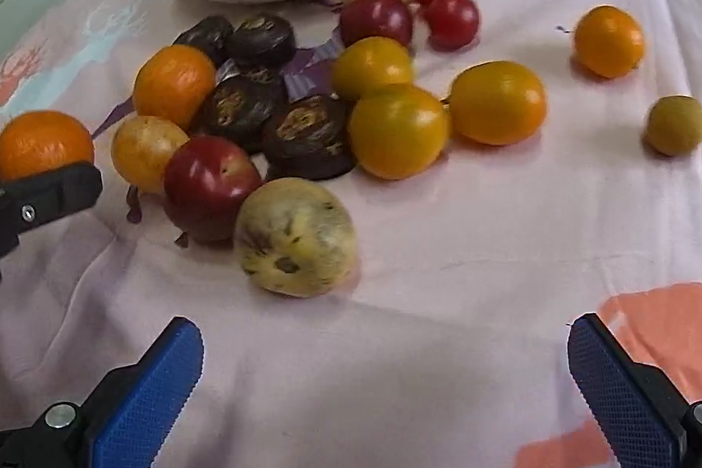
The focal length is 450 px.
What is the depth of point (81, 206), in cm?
14.1
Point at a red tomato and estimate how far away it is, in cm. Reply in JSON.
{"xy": [451, 18], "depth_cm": 21.8}
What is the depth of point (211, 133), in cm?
20.1
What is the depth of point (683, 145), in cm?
15.9
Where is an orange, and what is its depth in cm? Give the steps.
Position in the image: (496, 101)
Edge pixels: (497, 61), (497, 145)
Size in pixels = 145 - 61 = 84 px
Physical size ~ 3.4 cm
Distance = focal length * physical size / size in pixels = 450 * 3.4 / 84 = 18.2 cm
